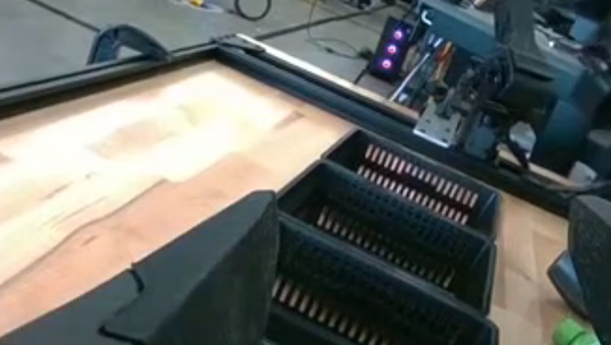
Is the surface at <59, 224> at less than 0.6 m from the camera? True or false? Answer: True
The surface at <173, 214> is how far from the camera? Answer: 0.441 m
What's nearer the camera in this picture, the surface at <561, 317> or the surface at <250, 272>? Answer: The surface at <250, 272>
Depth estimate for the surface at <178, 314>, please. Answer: 0.068 m
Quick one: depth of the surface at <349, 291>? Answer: 0.388 m
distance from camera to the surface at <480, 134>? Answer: 0.748 m
